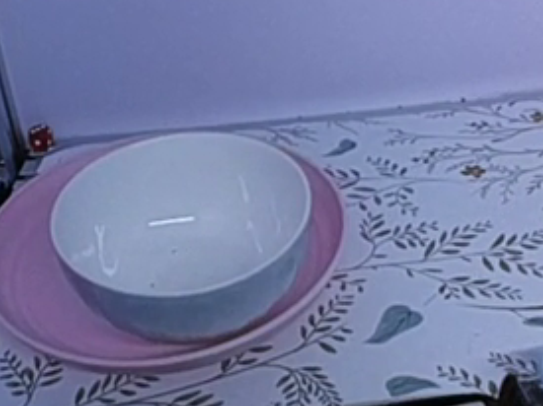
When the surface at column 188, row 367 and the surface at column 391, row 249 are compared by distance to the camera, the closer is the surface at column 188, row 367.
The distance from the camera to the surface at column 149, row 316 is 0.261 m.
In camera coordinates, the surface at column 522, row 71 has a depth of 0.511 m.
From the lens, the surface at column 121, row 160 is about 0.329 m away.
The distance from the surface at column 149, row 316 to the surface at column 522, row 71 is 0.382 m.
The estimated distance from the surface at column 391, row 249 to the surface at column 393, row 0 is 0.202 m.
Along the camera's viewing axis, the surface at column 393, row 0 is 0.472 m out.
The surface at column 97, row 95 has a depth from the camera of 0.502 m.
